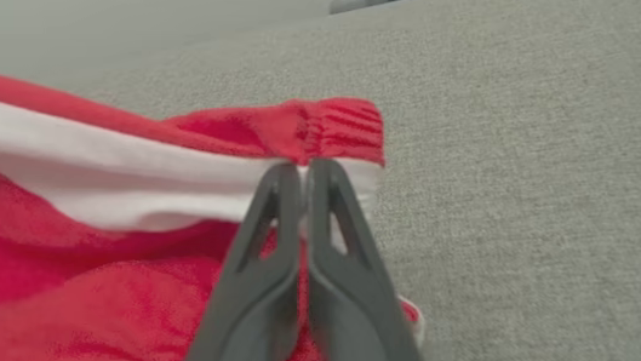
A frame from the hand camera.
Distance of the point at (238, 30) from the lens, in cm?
Roughly 62 centimeters
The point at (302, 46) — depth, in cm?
Roughly 29 centimeters
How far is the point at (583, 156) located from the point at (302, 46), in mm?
Roughly 148 millimeters
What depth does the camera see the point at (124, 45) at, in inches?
Roughly 25 inches
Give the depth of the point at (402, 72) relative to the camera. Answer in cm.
Roughly 24 centimeters
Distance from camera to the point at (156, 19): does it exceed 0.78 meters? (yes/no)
No
